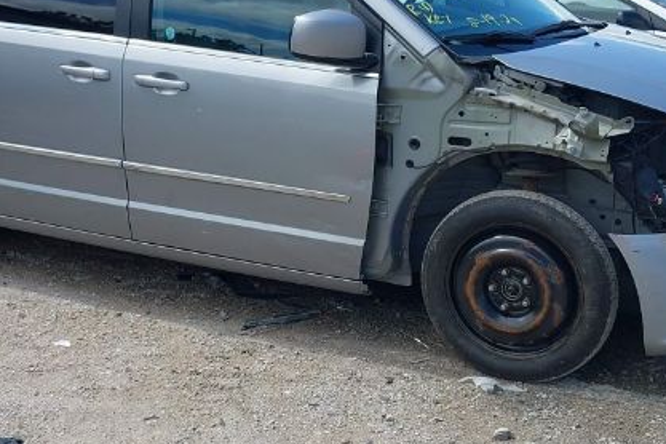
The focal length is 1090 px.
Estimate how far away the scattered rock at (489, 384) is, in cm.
425.4
